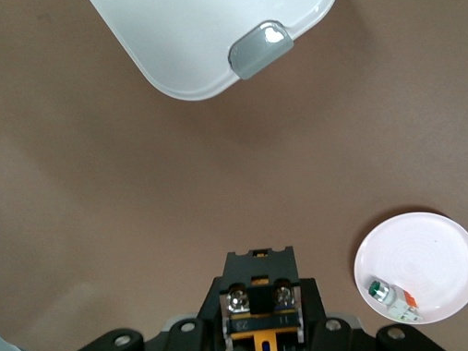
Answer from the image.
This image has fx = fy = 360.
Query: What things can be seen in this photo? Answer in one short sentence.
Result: A brown surface holds a round pale plate with a small bottle-like item on it and part of a white container with a grey clip, with a black and orange gripper at the bottom edge.
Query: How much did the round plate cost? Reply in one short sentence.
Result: I can't tell the plate's price from a photo.
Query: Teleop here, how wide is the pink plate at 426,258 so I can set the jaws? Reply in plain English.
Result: I'd put it at 18.2 cm.
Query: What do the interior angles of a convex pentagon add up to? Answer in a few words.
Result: 540 degrees
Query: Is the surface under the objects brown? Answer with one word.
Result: Yes
